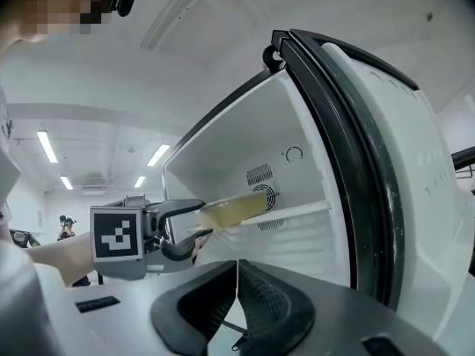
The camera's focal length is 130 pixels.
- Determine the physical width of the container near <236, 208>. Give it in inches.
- The container near <236, 208>: about 2.0 in.
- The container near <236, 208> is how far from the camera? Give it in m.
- Maybe 0.240 m.
